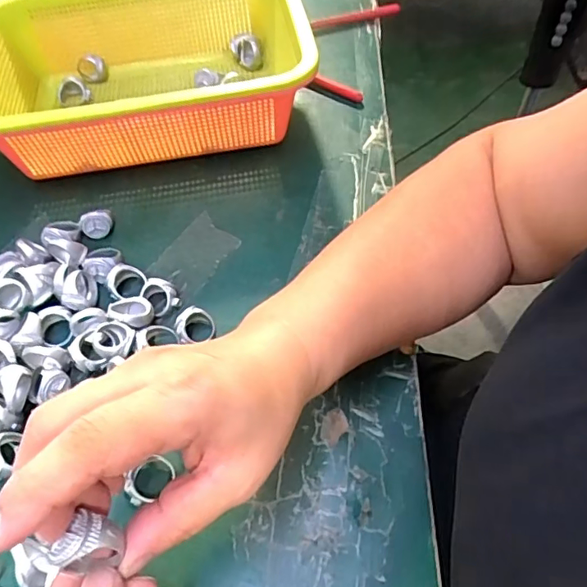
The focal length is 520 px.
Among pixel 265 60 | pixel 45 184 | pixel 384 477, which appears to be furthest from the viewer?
pixel 265 60

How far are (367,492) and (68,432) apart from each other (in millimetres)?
166

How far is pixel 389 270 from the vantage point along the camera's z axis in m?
0.276

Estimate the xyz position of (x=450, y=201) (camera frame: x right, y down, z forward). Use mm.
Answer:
(90, -53, 302)

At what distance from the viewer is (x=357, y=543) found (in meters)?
0.259

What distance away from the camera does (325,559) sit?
0.839ft

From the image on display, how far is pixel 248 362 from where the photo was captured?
0.211 meters

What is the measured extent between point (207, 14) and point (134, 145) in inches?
6.49

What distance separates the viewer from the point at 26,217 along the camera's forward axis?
39.4 cm

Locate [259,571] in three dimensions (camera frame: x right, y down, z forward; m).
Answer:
(-0.017, 0.135, 0.255)

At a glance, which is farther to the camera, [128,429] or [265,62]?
[265,62]

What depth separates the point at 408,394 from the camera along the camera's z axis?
0.303 m

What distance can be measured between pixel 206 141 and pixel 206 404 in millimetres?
272

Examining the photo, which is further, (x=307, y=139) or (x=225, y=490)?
(x=307, y=139)

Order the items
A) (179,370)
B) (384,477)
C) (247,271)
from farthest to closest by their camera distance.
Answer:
(247,271)
(384,477)
(179,370)

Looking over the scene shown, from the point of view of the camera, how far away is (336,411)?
0.297m

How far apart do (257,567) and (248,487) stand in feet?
0.247

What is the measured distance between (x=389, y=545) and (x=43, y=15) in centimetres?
49.4

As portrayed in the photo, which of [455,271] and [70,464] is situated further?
[455,271]

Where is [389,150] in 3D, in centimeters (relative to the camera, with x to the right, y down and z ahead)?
(7.8, -11.7, 42.7)

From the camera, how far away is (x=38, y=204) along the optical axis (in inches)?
15.76

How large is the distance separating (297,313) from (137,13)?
0.367 m

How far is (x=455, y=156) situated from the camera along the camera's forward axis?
325 millimetres
